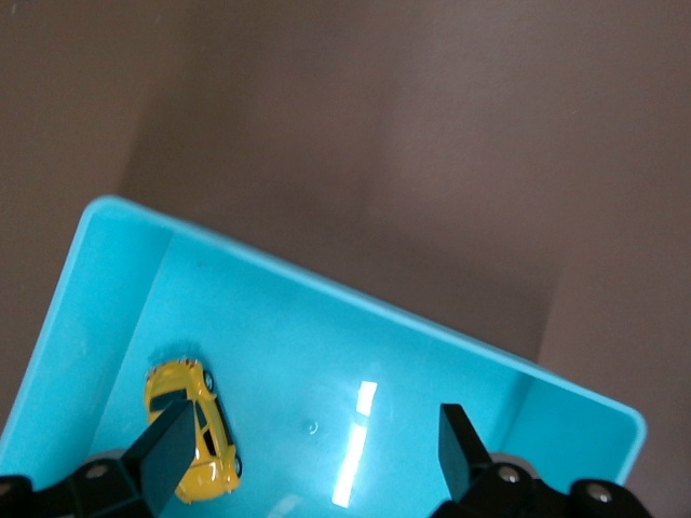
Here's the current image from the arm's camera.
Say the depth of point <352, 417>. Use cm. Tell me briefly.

Close to 32.3 cm.

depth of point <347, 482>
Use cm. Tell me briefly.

Around 32.7 cm.

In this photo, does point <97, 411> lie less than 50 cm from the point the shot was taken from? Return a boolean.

True

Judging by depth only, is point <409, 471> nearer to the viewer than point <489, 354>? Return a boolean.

False

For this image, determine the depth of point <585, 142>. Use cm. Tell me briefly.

The depth is 31.6 cm.

